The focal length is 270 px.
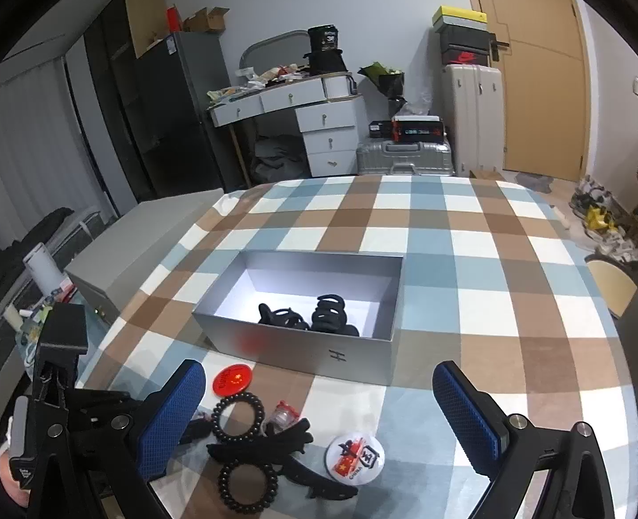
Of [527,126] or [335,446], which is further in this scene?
[527,126]

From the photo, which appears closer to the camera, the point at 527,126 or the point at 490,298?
the point at 490,298

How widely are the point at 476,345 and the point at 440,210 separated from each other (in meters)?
0.260

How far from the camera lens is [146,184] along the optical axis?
2.176 meters

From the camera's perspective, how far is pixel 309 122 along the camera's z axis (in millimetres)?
1439

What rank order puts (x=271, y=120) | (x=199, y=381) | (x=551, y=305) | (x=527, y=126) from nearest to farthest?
(x=199, y=381), (x=551, y=305), (x=527, y=126), (x=271, y=120)

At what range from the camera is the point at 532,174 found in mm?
1490

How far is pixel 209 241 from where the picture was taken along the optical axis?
1.576 feet

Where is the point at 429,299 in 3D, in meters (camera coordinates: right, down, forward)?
(0.117, 0.040, 0.270)

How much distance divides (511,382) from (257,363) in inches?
9.31

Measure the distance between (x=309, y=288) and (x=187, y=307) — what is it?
178 millimetres

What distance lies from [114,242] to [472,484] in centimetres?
75.0

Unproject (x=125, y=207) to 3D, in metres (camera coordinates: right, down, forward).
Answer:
(-2.156, -0.633, 2.467)

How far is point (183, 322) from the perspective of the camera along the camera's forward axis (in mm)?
316

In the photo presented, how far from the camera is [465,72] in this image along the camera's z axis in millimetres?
954

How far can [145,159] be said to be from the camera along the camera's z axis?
1.975 meters

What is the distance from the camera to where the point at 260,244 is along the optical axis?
1.416 feet

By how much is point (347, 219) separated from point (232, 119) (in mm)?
1521

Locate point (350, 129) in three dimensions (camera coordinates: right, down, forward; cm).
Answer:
(17.3, -73.5, 141.1)

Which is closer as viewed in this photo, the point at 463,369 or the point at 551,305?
the point at 463,369

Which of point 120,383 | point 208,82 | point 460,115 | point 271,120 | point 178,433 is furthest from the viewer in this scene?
point 271,120

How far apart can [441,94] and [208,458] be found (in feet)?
6.631

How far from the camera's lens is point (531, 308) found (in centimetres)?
22.3
